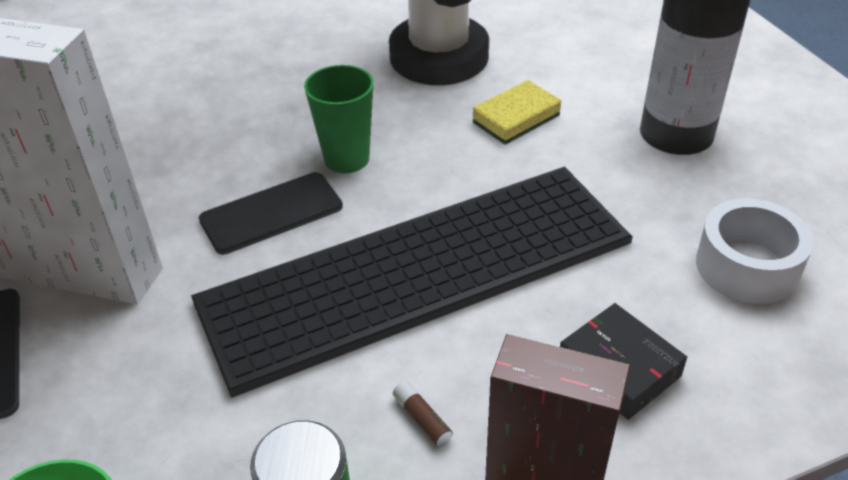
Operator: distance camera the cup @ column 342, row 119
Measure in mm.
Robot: In camera coordinates, the cup @ column 342, row 119 has a depth of 943 mm.
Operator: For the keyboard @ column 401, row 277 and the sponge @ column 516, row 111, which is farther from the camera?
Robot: From the camera's viewpoint, the farther of the keyboard @ column 401, row 277 and the sponge @ column 516, row 111 is the sponge.
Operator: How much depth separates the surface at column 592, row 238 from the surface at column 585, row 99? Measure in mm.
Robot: From the camera, the surface at column 585, row 99 is more distant than the surface at column 592, row 238 by 206 mm.
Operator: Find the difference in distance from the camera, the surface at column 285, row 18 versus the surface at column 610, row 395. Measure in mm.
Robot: Along the optical axis, the surface at column 285, row 18 is offset behind the surface at column 610, row 395 by 697 mm.
